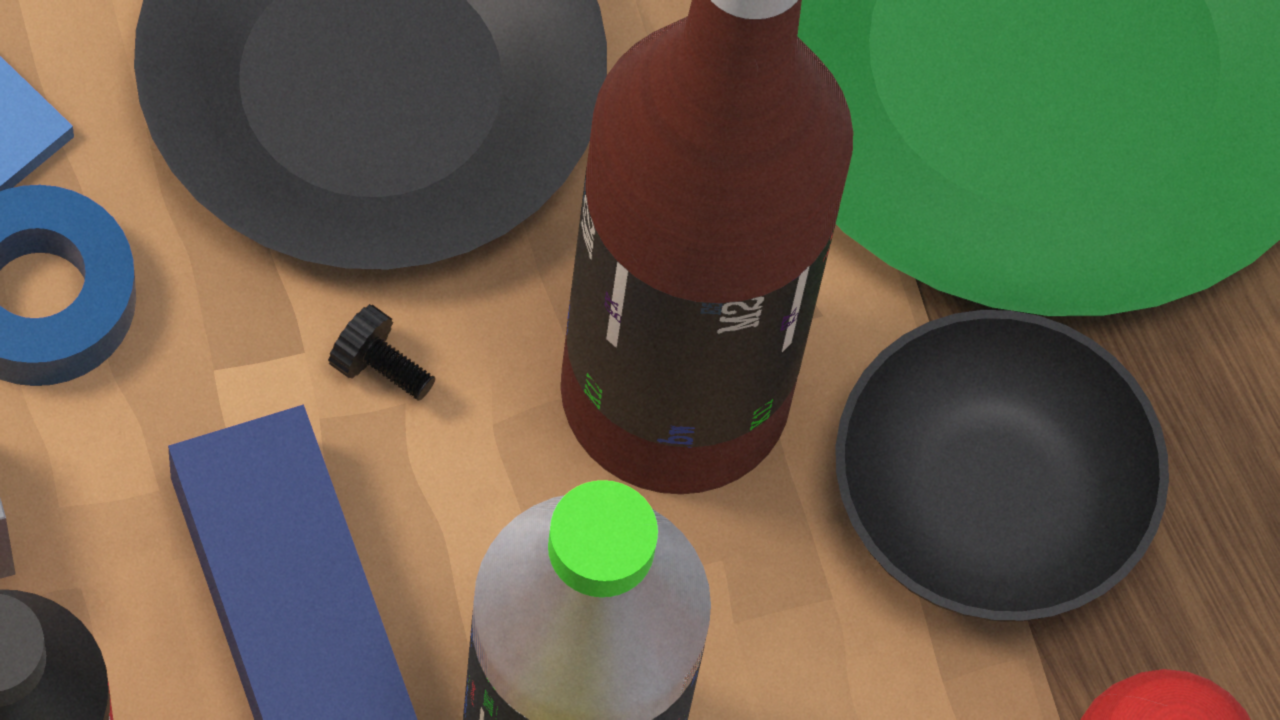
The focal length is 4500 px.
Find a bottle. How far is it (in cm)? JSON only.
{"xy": [587, 613], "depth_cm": 126.7}
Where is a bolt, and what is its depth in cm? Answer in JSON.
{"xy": [377, 353], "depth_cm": 145.5}
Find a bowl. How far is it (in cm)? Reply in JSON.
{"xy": [1002, 465], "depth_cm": 146.6}
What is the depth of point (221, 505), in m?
1.417
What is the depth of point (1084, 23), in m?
1.533
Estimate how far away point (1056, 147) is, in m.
1.514
